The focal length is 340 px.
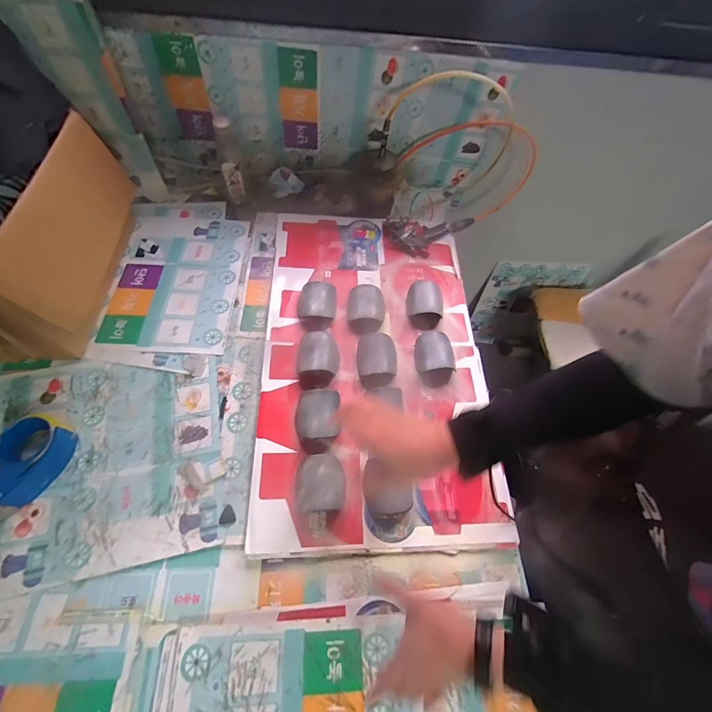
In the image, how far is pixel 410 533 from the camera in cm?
58.4

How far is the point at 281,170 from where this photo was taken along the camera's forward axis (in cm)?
96.7

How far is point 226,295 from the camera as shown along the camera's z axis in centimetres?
79.3

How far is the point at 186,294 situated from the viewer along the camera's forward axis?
794 millimetres

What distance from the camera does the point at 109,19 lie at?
724 mm

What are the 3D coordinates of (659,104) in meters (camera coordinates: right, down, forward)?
(0.817, -0.677, 0.915)

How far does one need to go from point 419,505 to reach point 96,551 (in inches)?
21.27

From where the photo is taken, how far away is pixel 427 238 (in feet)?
3.03

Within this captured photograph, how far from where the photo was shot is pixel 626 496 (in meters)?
0.41

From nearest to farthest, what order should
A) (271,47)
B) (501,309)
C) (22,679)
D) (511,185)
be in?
(22,679) < (271,47) < (511,185) < (501,309)

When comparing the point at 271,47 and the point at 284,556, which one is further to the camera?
the point at 271,47

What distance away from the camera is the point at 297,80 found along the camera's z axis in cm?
81.4

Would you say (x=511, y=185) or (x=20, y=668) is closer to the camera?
(x=20, y=668)

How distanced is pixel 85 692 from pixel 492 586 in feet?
2.04

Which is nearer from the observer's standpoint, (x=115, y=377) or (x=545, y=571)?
(x=545, y=571)

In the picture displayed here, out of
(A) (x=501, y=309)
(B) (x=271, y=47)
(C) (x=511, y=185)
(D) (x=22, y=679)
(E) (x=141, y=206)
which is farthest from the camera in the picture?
(A) (x=501, y=309)

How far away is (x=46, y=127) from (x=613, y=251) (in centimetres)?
174.5

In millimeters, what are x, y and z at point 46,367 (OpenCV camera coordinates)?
(-631, 24, 692)

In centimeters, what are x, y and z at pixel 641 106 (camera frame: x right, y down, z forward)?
(76.8, -67.0, 91.3)

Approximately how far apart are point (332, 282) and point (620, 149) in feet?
3.13

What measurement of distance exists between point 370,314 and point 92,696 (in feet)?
2.46

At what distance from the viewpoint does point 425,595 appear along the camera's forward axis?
1.826 ft

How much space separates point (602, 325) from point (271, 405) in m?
0.54
